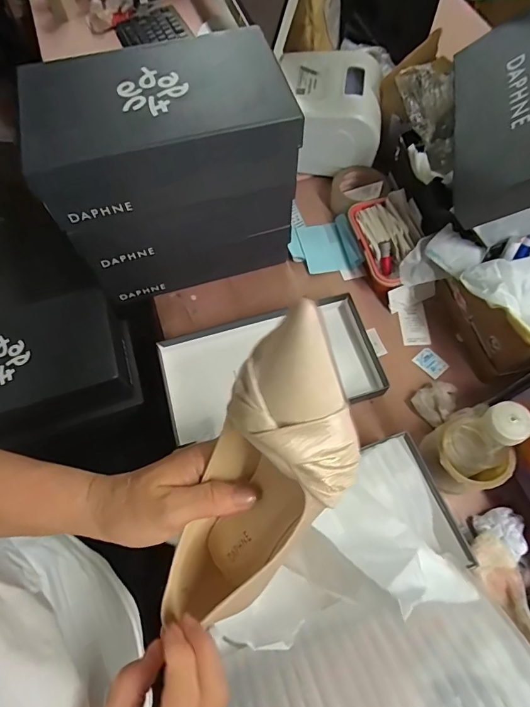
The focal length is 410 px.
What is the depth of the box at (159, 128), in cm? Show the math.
Edge pixels: (20, 154), (299, 106)
Physical size parallel to the image plane ≈ 34.1 cm
Size in pixels = √((299 - 20)² + (154 - 106)²) = 283 px
Distance from the camera = focal length × physical size / size in pixels = 410 × 34.1 / 283 = 49.4 cm
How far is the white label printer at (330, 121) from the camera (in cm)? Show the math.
Edge pixels: (330, 51), (330, 176)
Physical size parallel to the image plane ≈ 22.8 cm
Size in pixels = 176 - 51 = 125 px
Distance from the camera = focal length × physical size / size in pixels = 410 × 22.8 / 125 = 74.8 cm
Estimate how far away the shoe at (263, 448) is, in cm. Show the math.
Edge pixels: (315, 304), (202, 627)
Physical size parallel to the image plane ≈ 20.1 cm
Size in pixels = √((315 - 202)² + (627 - 304)²) = 342 px
Distance from the camera = focal length × physical size / size in pixels = 410 × 20.1 / 342 = 24.1 cm
